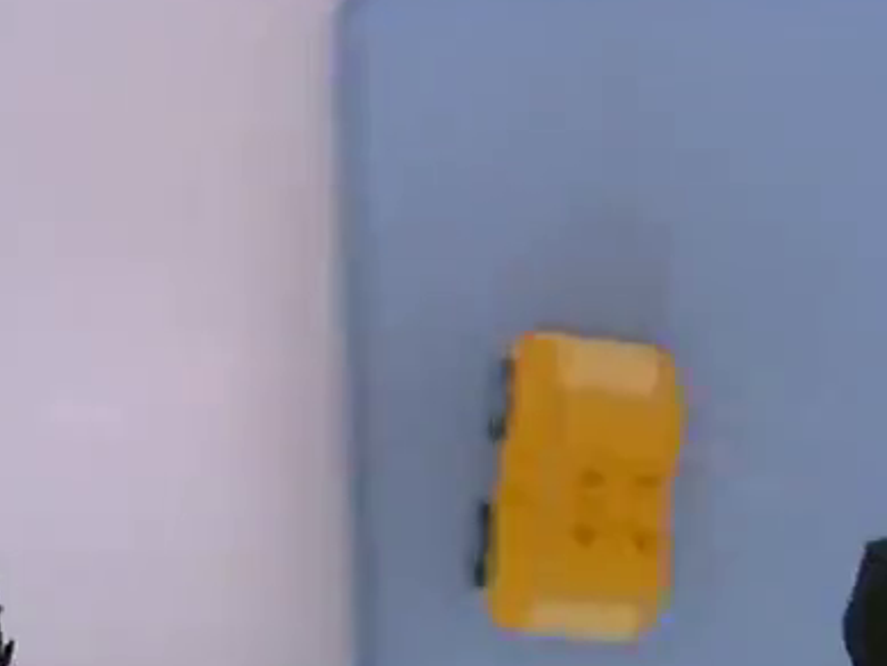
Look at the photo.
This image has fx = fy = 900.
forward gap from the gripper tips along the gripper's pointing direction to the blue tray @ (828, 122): 26 cm
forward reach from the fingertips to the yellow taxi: 14 cm
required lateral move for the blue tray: Right
